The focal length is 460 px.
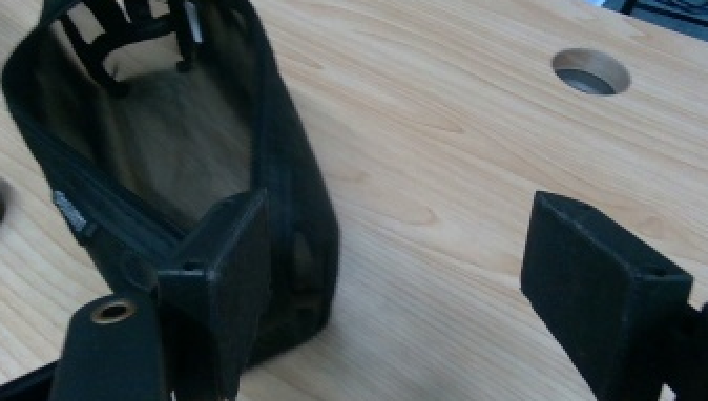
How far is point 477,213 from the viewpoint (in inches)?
8.75

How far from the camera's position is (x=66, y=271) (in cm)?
19.7

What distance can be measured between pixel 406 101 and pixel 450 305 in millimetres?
130

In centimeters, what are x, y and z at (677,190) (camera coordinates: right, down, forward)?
(16.8, -0.5, 23.6)

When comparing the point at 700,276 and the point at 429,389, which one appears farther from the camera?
the point at 700,276

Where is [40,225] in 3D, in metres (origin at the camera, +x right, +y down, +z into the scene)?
(-0.146, 0.012, 0.211)

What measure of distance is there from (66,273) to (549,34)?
325 millimetres

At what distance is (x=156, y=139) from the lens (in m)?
0.241

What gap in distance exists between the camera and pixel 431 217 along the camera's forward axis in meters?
0.220

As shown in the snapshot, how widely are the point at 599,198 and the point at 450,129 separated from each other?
0.085m

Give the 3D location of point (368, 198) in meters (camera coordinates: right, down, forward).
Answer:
(0.007, -0.001, 0.226)

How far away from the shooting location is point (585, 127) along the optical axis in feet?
0.860

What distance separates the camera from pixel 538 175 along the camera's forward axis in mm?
239

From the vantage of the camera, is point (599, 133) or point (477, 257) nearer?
point (477, 257)

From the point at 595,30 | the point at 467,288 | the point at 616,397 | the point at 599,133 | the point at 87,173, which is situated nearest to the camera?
the point at 616,397

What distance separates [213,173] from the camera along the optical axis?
0.754 feet

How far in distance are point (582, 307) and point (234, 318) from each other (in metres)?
0.060

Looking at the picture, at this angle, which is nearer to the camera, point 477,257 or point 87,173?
point 87,173

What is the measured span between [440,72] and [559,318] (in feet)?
0.749

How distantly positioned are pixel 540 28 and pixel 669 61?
0.086 meters

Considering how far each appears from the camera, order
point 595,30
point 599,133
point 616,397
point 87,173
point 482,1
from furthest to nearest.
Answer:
point 482,1, point 595,30, point 599,133, point 87,173, point 616,397

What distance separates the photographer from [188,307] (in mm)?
69

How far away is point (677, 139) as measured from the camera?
25.8 centimetres
